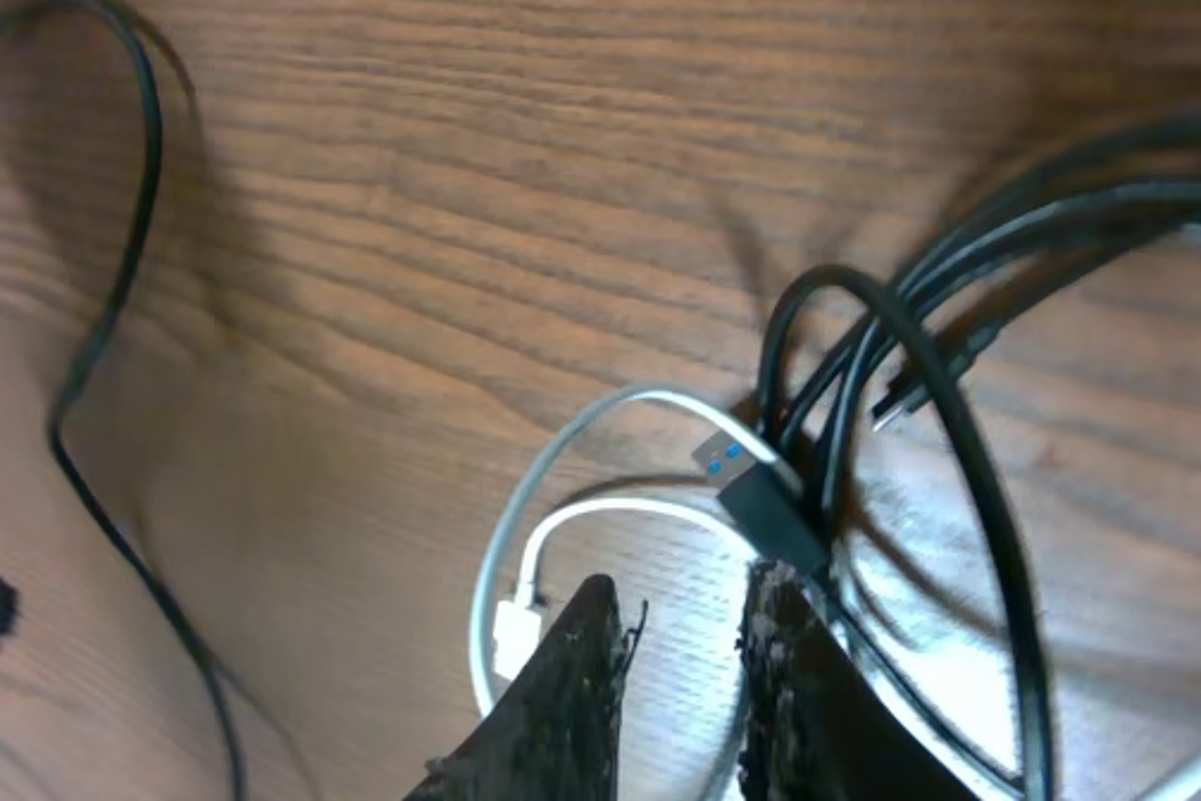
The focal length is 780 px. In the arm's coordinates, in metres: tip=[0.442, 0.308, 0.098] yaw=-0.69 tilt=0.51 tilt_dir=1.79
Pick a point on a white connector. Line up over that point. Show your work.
White connector: pixel (520, 621)
Going straight down, the gripper lands at: (837, 469)
Offset right in the image: about -0.097 m
Offset up in the image: about -0.059 m
Image right, in the arm's axes = (cos(yaw), sin(yaw)) = (cos(-0.69), sin(-0.69)) = (0.771, -0.637)
Image up, in the arm's axes = (-sin(yaw), cos(yaw)) = (0.637, 0.771)
Move = offset right * image right + offset up * image up = -0.097 * (0.771, -0.637) + (-0.059) * (0.637, 0.771) = (-0.112, 0.016) m
Goal = tip + move = (0.442, 0.308) + (-0.112, 0.016) = (0.330, 0.324) m
Distance to move = sqrt((-0.112)^2 + 0.016^2) = 0.113 m
Lined up already (within 0.02 m)? 0.113 >= 0.02, so no
